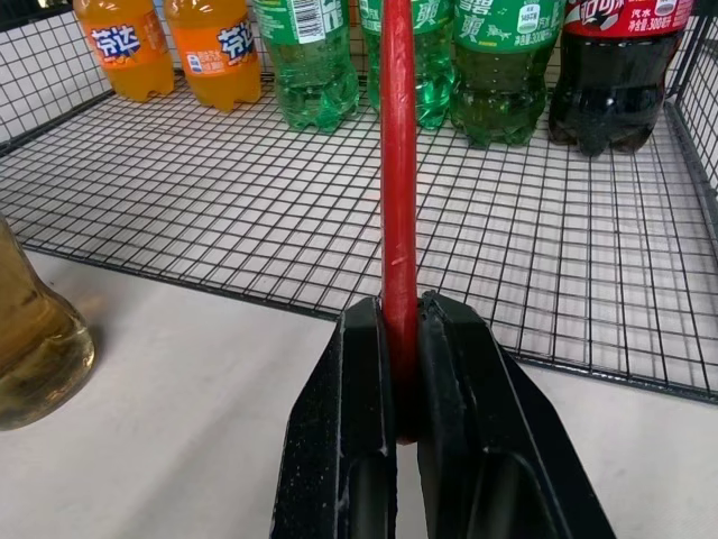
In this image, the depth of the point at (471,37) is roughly 9.9 inches.
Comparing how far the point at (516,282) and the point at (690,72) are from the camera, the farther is the point at (690,72).
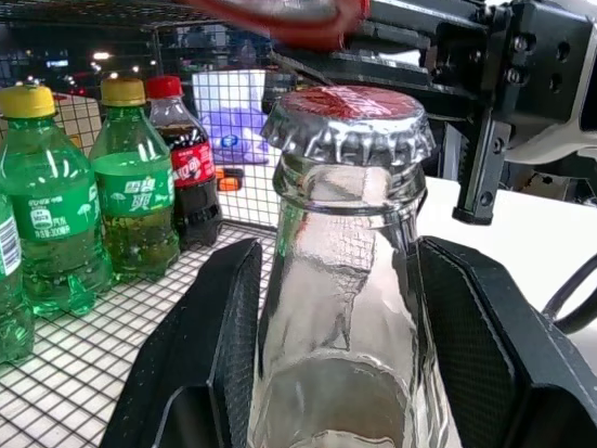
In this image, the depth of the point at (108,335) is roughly 11.6 inches.
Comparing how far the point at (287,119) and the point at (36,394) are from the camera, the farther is the point at (36,394).
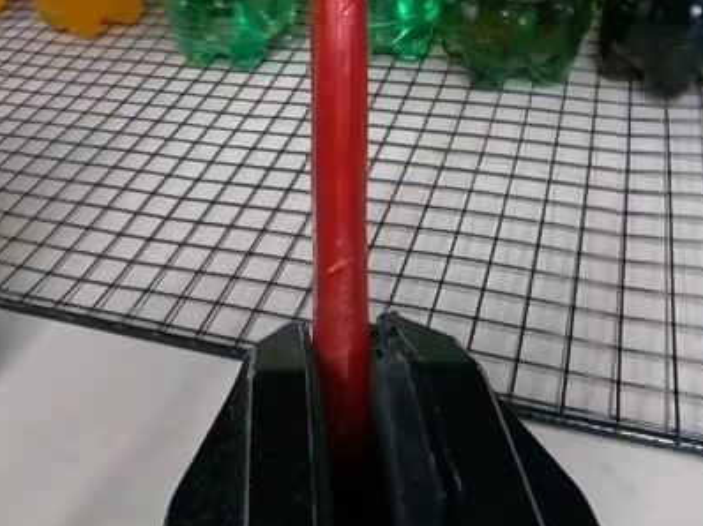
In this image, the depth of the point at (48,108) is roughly 12.3 inches.
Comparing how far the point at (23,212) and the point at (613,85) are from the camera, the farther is the point at (613,85).
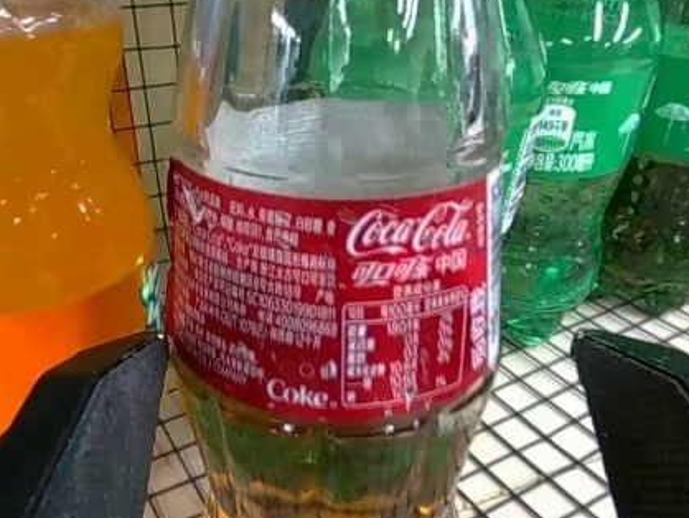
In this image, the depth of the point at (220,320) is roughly 3.6 inches.
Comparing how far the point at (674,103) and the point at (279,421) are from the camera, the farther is the point at (674,103).
